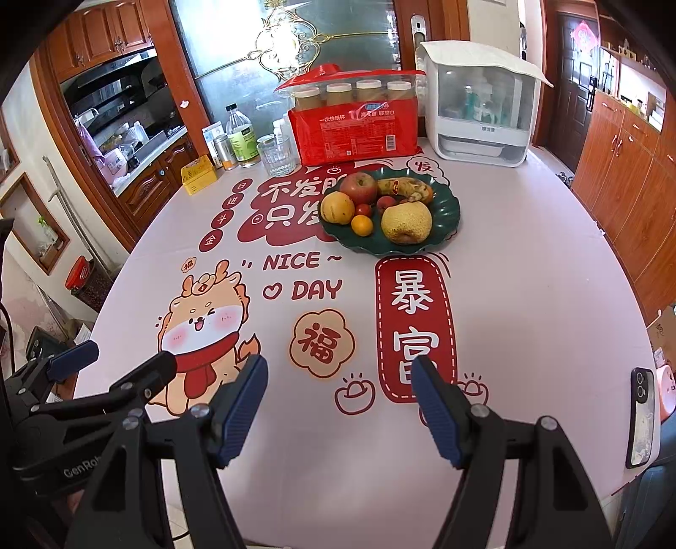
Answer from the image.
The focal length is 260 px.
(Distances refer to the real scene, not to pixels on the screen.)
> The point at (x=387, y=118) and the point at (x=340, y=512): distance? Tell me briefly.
Best guess: 669 mm.
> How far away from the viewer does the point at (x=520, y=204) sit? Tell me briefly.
Roughly 406 mm from the viewpoint.
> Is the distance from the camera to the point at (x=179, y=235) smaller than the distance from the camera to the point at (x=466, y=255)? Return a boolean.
False
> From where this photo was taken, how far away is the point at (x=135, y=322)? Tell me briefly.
Somewhere near 379 mm.
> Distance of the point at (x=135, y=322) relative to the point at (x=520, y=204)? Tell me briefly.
Around 792 mm, point to point.
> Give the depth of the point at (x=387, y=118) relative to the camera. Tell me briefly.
Close to 463 mm.
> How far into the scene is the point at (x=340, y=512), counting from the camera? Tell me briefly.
192 mm or so.
